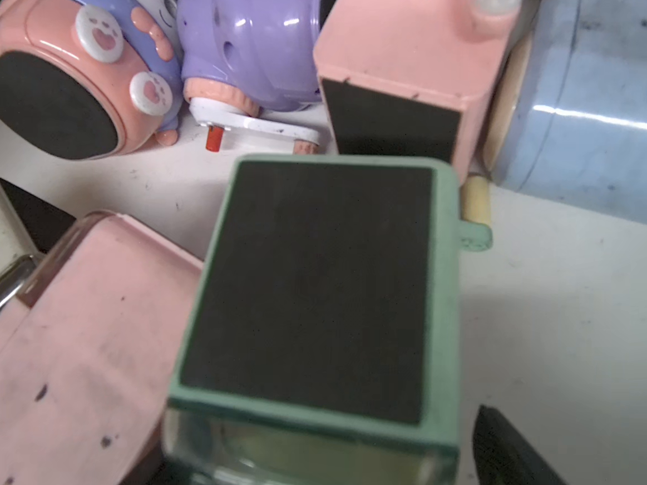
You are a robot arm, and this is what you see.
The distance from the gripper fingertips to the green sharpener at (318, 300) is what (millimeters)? approx. 45 mm
